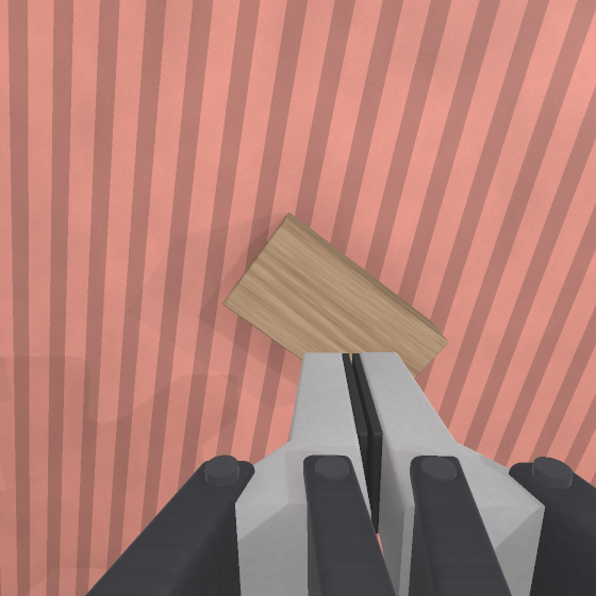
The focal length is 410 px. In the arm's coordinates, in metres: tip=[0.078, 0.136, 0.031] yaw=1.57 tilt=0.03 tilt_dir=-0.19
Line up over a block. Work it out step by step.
Block: pixel (328, 302)
Going straight down, the gripper lands at: (336, 318)
Gap right in the image ~ -0.004 m
Gap up in the image ~ 0.006 m
Image right, in the arm's axes = (cos(yaw), sin(yaw)) = (cos(1.57), sin(1.57)) = (0.001, 1.000)
Image up, in the arm's axes = (-sin(yaw), cos(yaw)) = (-1.000, 0.001)
Move = gap right * image right + gap up * image up = -0.004 * (0.001, 1.000) + 0.006 * (-1.000, 0.001) = (-0.006, -0.004) m
Goal = tip + move = (0.078, 0.136) + (-0.006, -0.004) = (0.072, 0.132) m
Length of the move = sqrt((-0.006)**2 + (-0.004)**2) = 0.007 m
Already lined up (within 0.02 m)? 0.007 < 0.02, so yes
